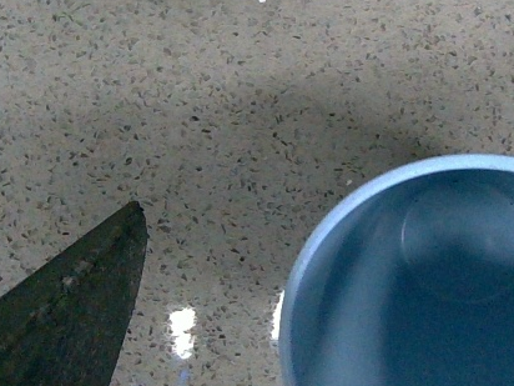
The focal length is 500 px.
Q: in the gripper's own frame, how should the end effector translate to align with the blue cup? No need to be exact. 33 millimeters to the right, 71 millimeters down
How much further along its pointing direction must the tool tip go to reach the level of the blue cup? No need to be exact. 38 millimeters
